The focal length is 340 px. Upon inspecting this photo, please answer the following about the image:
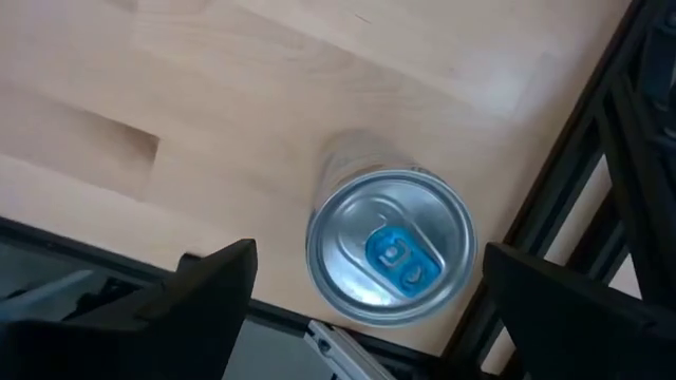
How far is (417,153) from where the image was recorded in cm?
23.1

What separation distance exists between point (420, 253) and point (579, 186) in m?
0.18

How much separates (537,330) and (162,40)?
237 mm

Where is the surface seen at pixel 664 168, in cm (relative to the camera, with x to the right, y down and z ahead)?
(16.2, -1.1, 16.8)

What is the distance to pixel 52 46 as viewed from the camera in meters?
0.21

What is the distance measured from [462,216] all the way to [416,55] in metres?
0.15

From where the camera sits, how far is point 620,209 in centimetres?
17.1

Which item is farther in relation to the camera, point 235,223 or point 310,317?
point 310,317

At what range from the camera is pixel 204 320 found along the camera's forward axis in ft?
0.24

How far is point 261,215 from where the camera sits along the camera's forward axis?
0.24 metres

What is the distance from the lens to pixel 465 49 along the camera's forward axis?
0.21 m

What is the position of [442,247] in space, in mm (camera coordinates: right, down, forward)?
(31, 17, 104)

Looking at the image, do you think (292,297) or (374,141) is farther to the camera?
(292,297)

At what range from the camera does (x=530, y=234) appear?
0.23m

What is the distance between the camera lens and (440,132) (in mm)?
228

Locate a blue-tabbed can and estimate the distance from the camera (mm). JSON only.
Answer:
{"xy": [391, 248], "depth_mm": 103}

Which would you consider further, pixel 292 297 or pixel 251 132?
pixel 292 297

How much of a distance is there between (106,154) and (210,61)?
9.4cm
